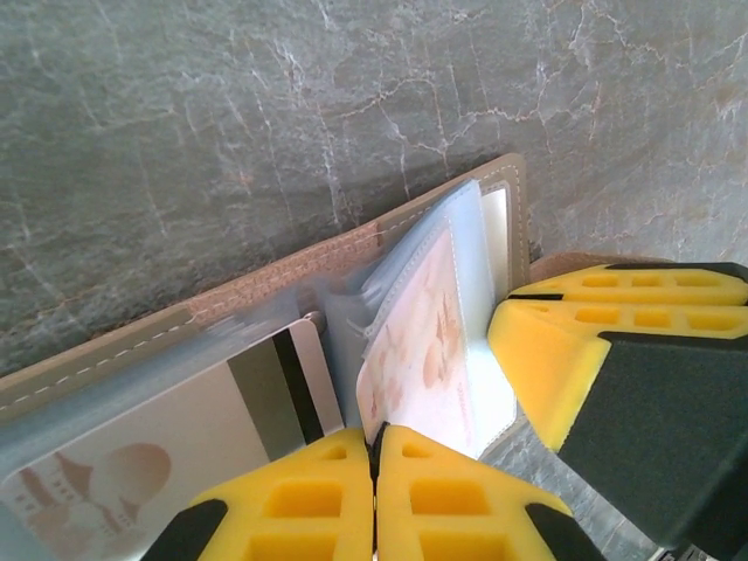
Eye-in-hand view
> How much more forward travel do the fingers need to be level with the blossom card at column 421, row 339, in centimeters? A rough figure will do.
3cm
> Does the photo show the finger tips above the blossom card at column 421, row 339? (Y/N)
N
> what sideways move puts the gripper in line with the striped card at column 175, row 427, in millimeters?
35mm left
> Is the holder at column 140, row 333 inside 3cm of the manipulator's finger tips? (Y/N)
N
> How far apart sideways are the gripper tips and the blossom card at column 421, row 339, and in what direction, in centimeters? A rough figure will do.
1cm right
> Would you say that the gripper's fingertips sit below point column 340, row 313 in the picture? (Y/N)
Y
